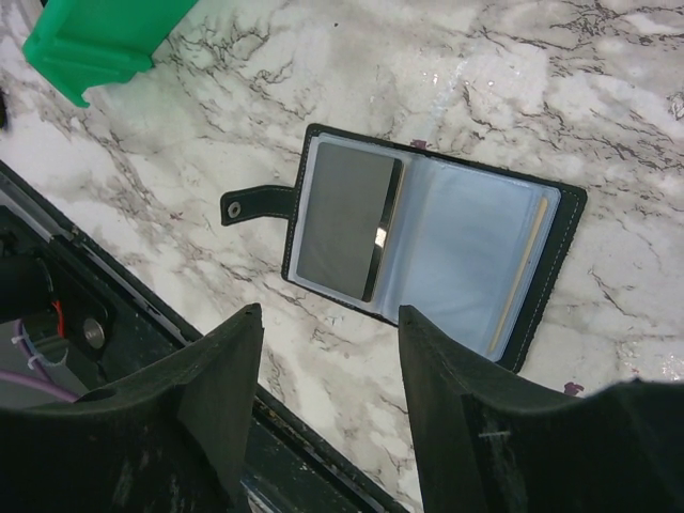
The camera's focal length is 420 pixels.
In the left-right direction, the card holder at 395,224 is displaced from the claw by 34 mm to the right.
The side offset from the fingertips to the black cover at 254,200 works out to 49 mm to the left.
The forward offset of the black cover at 254,200 from the gripper's fingertips along the approach axis is 113 mm.
Along the tool axis, the card holder at 395,224 sits beyond the tool tip by 85 mm.
